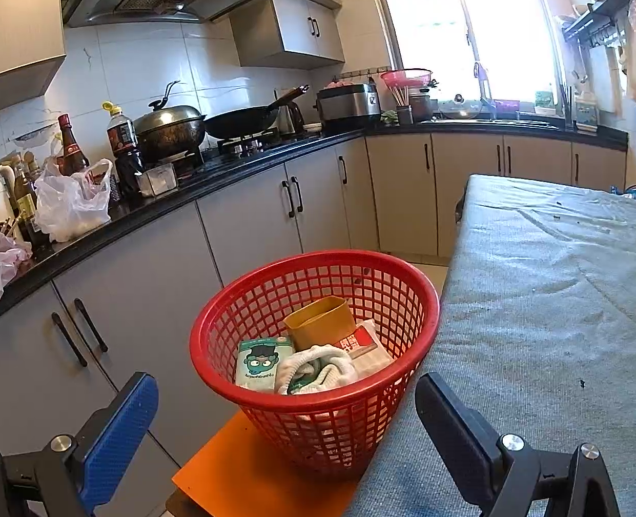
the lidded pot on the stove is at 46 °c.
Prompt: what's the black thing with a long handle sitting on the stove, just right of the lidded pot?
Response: that's a frying pan.

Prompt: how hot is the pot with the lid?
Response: it's at 46 °c.

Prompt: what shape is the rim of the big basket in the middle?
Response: the rim is round.

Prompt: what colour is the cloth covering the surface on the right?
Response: it's a greyish blue.

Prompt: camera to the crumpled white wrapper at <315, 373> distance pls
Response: around 22.7 cm

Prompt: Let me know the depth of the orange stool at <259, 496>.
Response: around 26.0 cm

